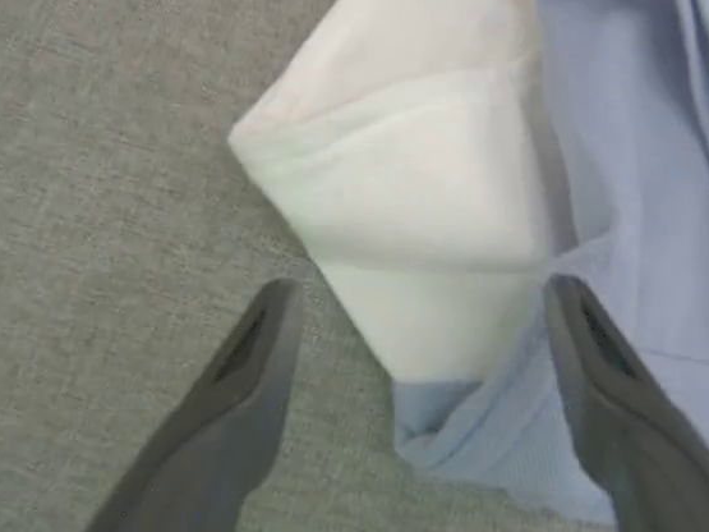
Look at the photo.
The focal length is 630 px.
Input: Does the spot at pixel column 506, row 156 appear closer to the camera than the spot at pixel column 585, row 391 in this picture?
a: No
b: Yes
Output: a
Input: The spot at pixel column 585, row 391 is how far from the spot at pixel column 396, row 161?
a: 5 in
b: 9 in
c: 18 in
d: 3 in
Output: d
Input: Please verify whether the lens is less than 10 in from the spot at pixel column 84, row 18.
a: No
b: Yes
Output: b
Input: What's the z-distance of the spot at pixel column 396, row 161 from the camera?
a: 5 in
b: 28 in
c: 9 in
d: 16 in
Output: a
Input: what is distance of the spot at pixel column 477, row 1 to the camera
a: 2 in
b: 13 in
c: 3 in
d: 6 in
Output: d
